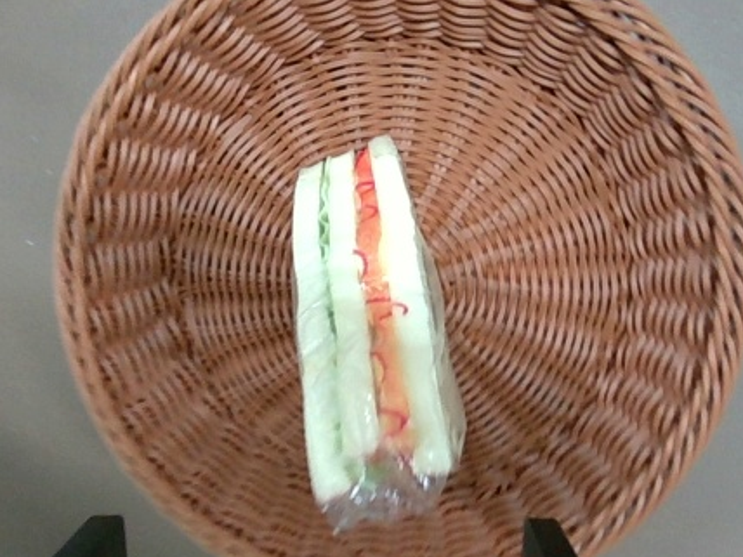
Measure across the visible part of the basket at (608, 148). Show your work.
True span ≈ 29.3 cm
Edge pixels: (87, 400), (722, 120)
Span in the image = √((722 − 87)² + (400 − 120)²) = 694 px
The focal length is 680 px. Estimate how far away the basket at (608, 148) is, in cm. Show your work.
Depth = focal length × true span / span in the image = 680 × 29.3 / 694 = 28.7 cm
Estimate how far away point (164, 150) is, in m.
0.307
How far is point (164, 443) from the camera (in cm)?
32.0
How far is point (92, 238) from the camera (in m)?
0.298
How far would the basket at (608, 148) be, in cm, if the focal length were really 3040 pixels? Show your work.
Depth = focal length × true span / span in the image = 3040 × 29.3 / 694 = 128.3 cm
